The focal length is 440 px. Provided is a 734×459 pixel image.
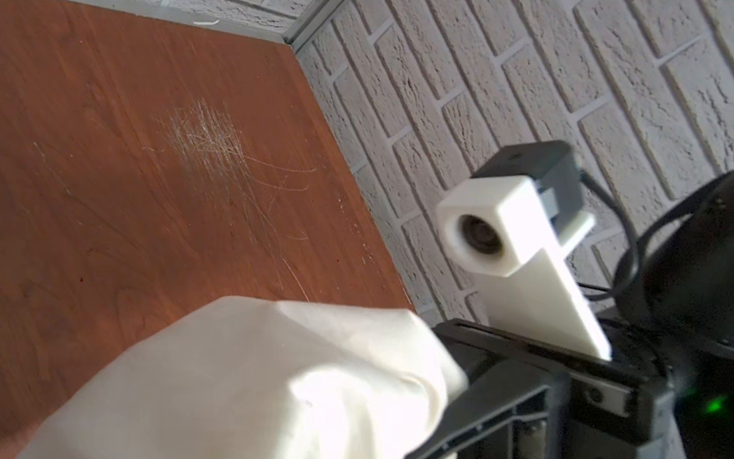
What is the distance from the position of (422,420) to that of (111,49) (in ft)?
1.64

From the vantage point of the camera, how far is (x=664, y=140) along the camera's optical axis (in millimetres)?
637

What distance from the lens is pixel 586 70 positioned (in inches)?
26.10

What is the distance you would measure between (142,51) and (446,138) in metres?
0.46

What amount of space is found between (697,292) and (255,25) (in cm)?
70.2

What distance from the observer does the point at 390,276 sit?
2.394 feet

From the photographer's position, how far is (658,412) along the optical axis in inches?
7.25

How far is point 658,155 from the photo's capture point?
0.64 m

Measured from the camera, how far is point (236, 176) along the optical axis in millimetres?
534

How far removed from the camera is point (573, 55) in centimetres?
66.7

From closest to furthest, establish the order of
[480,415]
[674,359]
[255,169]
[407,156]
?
[480,415] → [674,359] → [255,169] → [407,156]

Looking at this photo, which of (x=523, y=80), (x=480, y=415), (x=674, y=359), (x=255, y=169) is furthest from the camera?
(x=523, y=80)

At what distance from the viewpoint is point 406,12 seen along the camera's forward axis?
755mm

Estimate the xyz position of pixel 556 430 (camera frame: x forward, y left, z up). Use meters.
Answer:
(0.194, -0.075, -0.078)

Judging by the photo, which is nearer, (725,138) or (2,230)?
(2,230)

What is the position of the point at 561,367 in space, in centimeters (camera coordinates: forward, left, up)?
(19.4, -7.6, -5.3)

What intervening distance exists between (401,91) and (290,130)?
0.21m

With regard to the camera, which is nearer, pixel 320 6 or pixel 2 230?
pixel 2 230

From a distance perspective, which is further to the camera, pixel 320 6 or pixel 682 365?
pixel 320 6

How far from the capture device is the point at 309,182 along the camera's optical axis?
25.83 inches

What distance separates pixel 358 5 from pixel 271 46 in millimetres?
163

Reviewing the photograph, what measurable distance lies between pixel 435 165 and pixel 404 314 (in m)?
0.63

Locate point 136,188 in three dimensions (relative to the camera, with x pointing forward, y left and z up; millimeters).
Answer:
(409, 229, 40)
